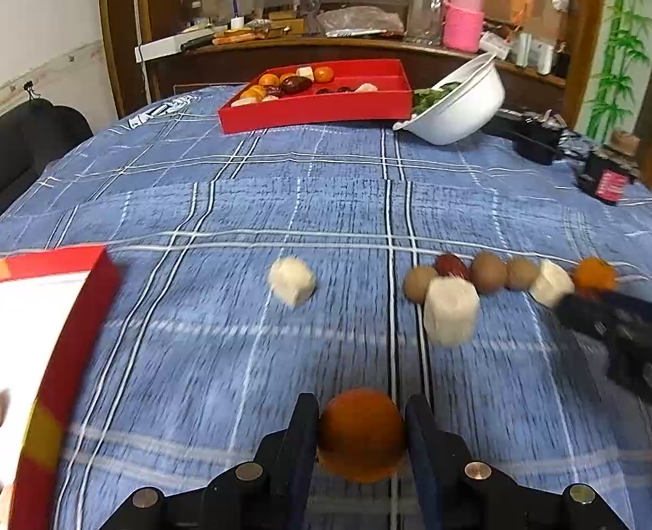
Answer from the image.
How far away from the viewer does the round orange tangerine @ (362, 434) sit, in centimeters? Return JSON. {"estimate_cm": 9.9}
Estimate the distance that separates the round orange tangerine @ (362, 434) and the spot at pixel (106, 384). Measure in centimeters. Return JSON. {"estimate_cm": 14.1}
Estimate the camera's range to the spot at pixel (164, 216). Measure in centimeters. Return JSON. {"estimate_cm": 26.8}
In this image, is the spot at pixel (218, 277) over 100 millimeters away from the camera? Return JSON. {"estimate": true}
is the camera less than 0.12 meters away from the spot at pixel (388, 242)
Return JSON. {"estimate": false}
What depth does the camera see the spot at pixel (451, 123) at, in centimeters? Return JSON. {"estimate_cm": 31.5}
